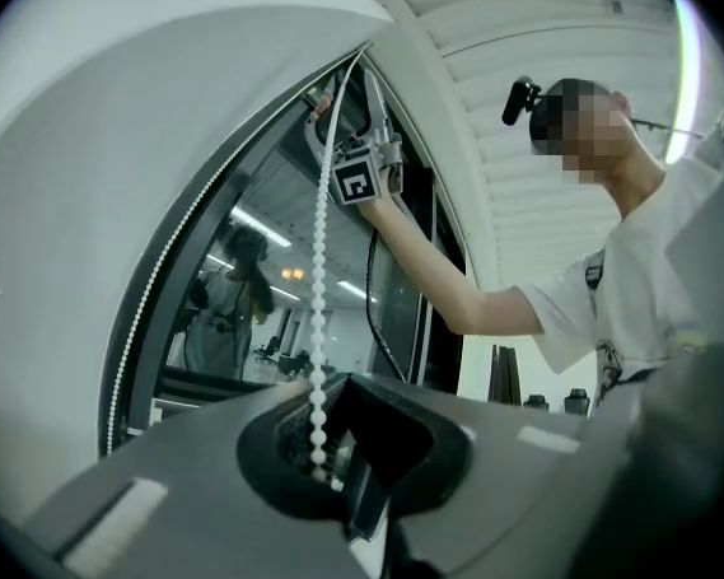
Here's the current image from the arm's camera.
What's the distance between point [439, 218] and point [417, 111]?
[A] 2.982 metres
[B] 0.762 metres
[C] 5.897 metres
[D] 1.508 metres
B
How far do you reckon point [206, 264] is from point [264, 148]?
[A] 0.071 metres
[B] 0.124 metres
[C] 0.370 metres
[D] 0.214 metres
D
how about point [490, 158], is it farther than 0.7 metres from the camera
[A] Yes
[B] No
A
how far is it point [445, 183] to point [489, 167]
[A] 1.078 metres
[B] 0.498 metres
B
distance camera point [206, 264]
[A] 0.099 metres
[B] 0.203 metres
B
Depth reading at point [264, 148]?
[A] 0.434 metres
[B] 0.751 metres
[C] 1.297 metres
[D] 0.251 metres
D
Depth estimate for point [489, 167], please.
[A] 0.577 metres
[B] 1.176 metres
B
